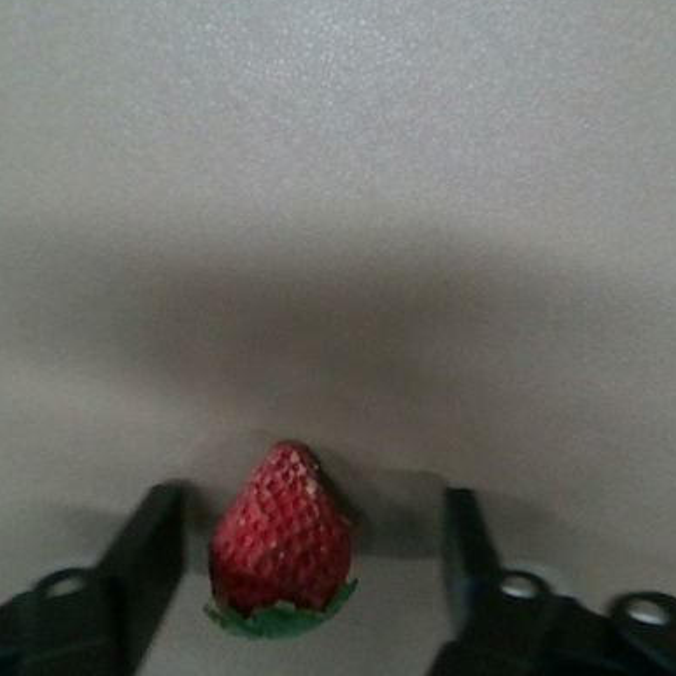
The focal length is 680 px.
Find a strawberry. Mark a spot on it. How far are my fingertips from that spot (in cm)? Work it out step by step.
Where the fingertips would meet: pixel (311, 519), depth ≈ 16.4 cm
Strawberry: pixel (281, 549), depth ≈ 13.2 cm
Ahead = object depth − fingertip depth = 13.2 − 16.4 = -3.2 cm
Right of the fingertips ≈ -0.4 cm
Down from the fingertips ≈ -0.7 cm
Total distance = √(ahead² + right² + down²) = √((-3.2)² + (-0.4)² + (-0.7)²) = 3.3 cm
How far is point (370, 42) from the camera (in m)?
0.139
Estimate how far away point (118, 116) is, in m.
0.142
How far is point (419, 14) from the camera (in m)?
0.138
